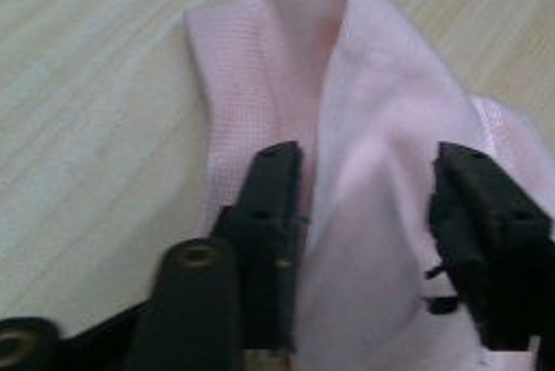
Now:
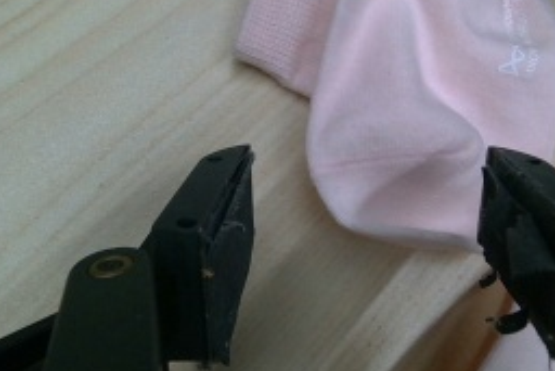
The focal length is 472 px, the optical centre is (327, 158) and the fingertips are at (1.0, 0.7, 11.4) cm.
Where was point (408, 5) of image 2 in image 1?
[384, 161]
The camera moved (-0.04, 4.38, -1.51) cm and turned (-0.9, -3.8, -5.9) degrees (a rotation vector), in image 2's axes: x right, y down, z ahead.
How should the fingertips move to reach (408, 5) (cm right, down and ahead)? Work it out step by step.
Same point in image 1: (384, 161)
Lens distortion: small
With the camera's turn undone = (384, 161) rotated by (0.9, 3.8, 5.9) degrees = (416, 161)
Disparity in y = 161 − 5 = 156 px
Pixels from centre = 161 − 158 = 3 px
Depth = (focal length × move down − pixels from centre × move ahead) / disparity = (472 × 4.38 − 3 × (-1.51)) / 156 = (2067.36 − (-4.53)) / 156 = 2071.89 / 156 = 13.3 cm
Right of the camera = (x − centre x) × depth / focal length = (408 − 327) × 13.3 / 472 = 2.3 cm
Down from the camera = (y − centre y) × depth / focal length = (5 − 158) × 13.3 / 472 = -4.3 cm
From the fingertips = (right, down, depth) − fingertips = (2.3, -4.3, 13.3) − (1.0, 0.7, 11.4) = (1.3, -5.0, 1.9) cm
Would closing now pinch that exact spot? no
